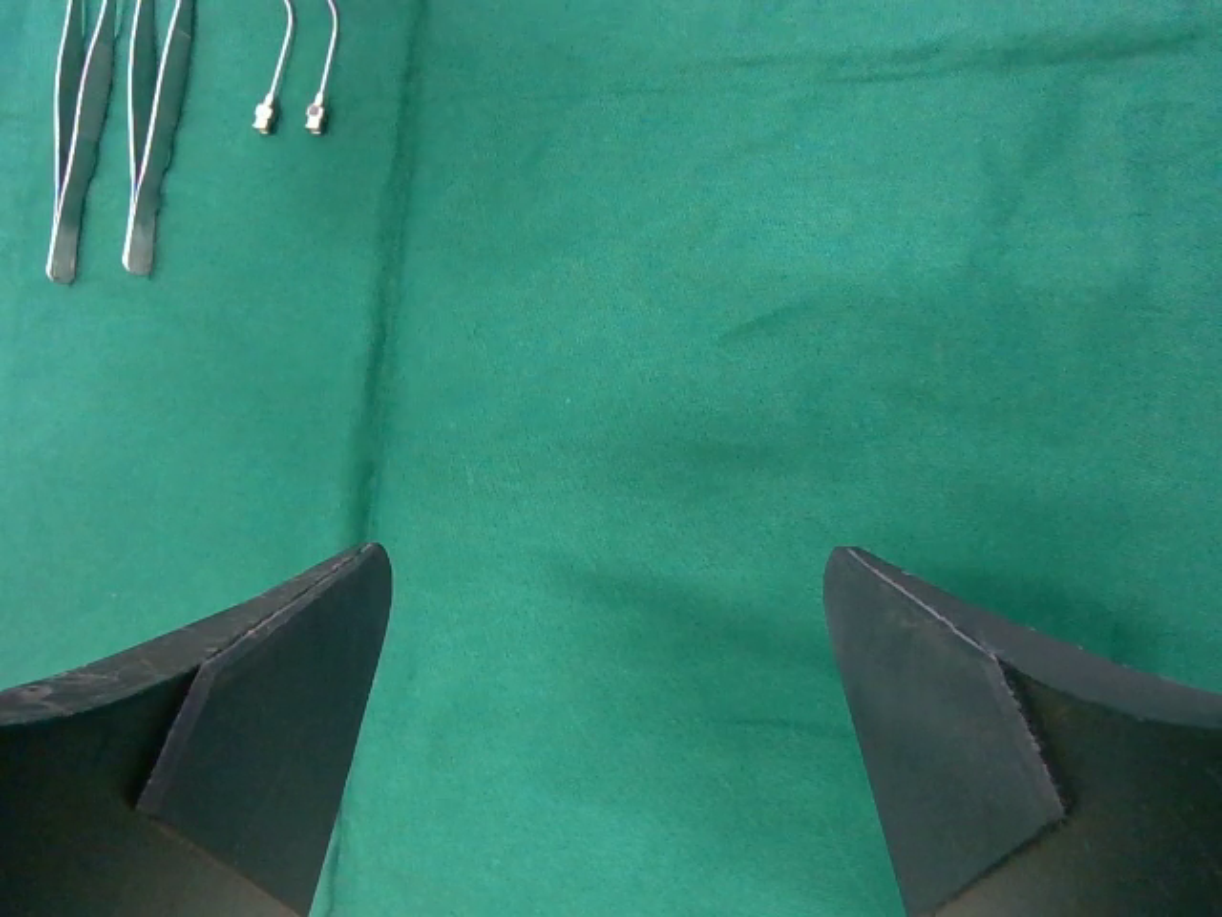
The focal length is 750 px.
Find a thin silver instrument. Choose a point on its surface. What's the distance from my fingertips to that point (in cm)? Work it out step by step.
Where the fingertips would meet: pixel (592, 550), depth ≈ 14.9 cm
Thin silver instrument: pixel (86, 67), depth ≈ 28.8 cm
Forward = object depth − fingertip depth = 28.8 − 14.9 = 13.9 cm
Right of the fingertips ≈ -19.9 cm
Down from the fingertips ≈ -16.9 cm
Total distance = √(forward² + right² + down²) = √(13.9² + (-19.9)² + (-16.9)²) = 29.6 cm
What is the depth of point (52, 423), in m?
0.299
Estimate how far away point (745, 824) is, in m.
0.216
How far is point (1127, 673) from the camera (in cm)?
7.9
